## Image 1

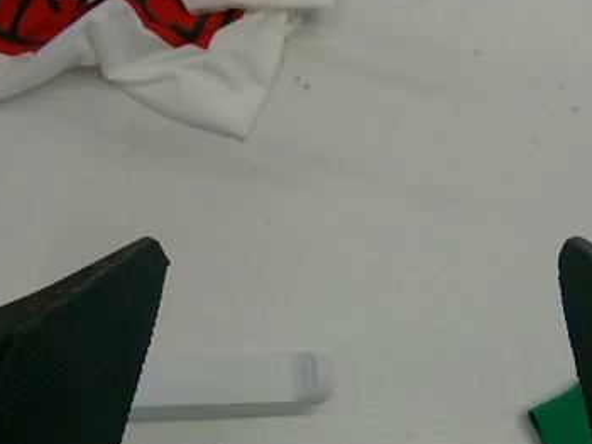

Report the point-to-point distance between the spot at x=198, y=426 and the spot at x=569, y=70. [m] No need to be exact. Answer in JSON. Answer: {"value_m": 0.48}
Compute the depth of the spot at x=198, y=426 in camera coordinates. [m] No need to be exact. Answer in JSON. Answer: {"value_m": 0.41}
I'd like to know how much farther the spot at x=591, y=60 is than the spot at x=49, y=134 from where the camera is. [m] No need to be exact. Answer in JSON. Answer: {"value_m": 0.16}
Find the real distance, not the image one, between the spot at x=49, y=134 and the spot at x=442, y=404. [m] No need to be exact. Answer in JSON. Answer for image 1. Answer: {"value_m": 0.33}
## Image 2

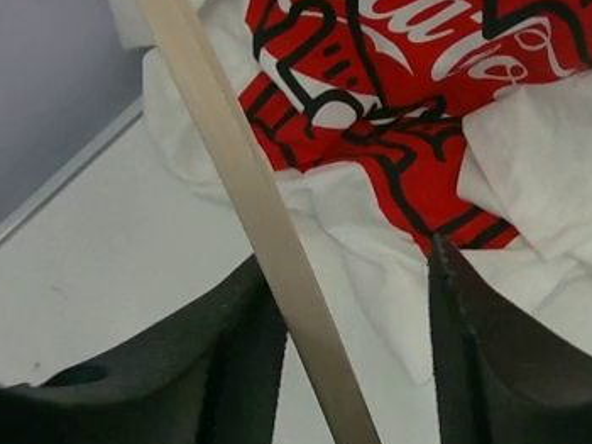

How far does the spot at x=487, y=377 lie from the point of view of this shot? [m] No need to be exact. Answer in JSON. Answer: {"value_m": 0.07}
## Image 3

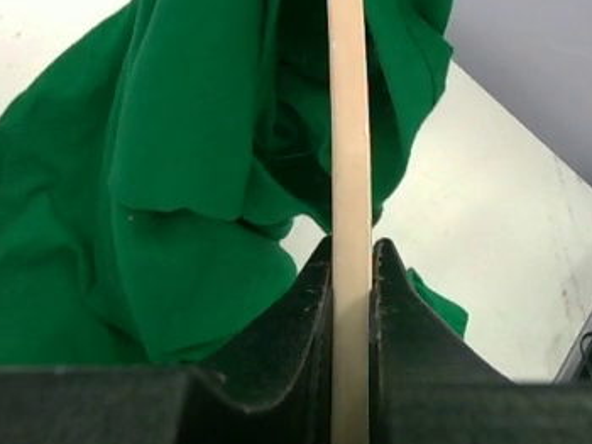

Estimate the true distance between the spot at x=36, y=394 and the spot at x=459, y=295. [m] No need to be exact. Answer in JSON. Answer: {"value_m": 0.54}
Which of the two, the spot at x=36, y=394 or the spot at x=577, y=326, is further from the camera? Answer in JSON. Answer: {"value": "spot at x=577, y=326"}
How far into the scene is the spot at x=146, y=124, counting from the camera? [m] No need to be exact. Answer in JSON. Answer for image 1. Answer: {"value_m": 0.50}
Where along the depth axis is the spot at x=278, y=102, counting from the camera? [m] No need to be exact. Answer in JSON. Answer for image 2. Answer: {"value_m": 0.41}
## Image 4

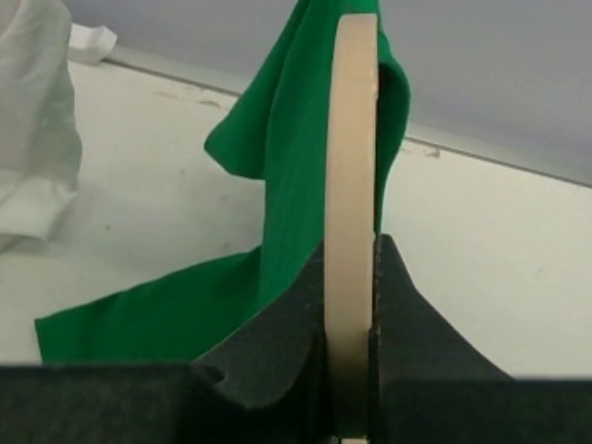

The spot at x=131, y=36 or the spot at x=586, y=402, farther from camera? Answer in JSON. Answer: {"value": "spot at x=131, y=36"}
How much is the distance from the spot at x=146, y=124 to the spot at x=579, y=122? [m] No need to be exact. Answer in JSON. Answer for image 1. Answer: {"value_m": 0.39}
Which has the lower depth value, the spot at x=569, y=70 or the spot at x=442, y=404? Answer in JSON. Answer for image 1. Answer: {"value": "spot at x=442, y=404"}
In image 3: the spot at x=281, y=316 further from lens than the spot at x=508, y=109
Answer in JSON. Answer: {"value": false}
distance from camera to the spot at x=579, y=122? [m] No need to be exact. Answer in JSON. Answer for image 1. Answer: {"value_m": 0.59}
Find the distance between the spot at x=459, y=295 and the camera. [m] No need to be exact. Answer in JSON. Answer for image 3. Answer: {"value_m": 0.55}
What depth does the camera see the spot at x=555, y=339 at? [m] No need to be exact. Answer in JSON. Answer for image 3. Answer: {"value_m": 0.57}
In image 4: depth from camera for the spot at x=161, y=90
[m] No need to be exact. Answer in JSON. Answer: {"value_m": 0.65}
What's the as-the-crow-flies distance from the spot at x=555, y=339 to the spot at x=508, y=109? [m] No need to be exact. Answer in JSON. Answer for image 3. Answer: {"value_m": 0.37}
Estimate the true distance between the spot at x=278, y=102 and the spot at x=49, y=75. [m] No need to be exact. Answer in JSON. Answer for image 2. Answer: {"value_m": 0.17}
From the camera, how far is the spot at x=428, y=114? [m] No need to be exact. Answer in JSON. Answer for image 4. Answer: {"value_m": 0.70}
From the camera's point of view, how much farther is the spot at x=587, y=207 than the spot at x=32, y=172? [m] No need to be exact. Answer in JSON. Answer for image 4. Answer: {"value_m": 0.17}
